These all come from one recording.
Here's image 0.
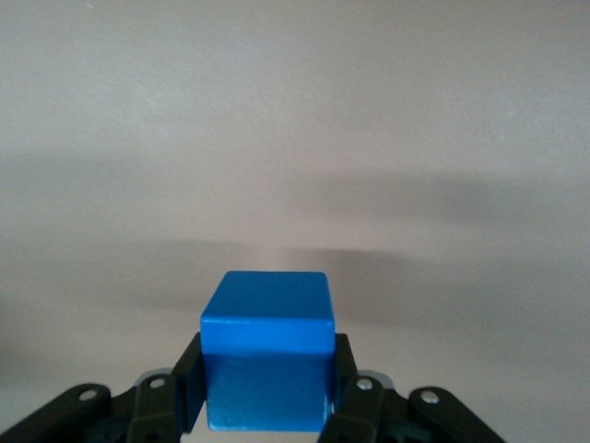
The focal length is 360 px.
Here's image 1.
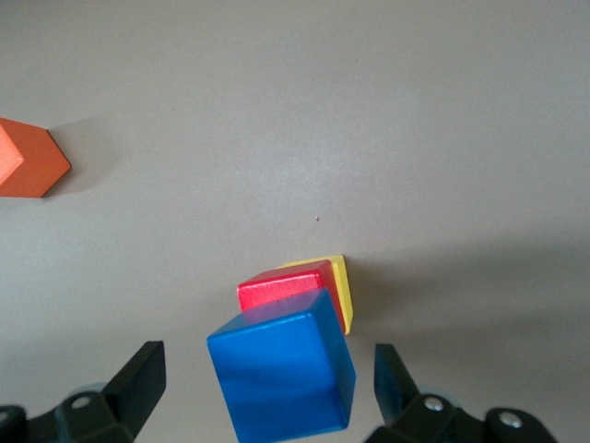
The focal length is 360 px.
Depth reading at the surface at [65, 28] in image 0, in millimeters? 241 mm
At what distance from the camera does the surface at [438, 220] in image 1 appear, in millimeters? 272 mm
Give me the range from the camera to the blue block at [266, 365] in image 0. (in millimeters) 131 mm
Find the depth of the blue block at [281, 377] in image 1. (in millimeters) 145 mm
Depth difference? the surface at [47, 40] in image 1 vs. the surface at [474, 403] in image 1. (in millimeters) 79 mm
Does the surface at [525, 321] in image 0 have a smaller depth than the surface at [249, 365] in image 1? no
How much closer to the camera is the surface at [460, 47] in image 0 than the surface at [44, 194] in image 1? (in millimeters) 124 mm
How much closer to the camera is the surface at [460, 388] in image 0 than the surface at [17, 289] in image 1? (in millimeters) 80 mm
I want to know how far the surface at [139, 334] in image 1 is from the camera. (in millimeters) 332 mm
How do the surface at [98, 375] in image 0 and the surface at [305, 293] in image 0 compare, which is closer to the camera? the surface at [305, 293] in image 0
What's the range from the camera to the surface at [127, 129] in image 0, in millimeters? 254 mm
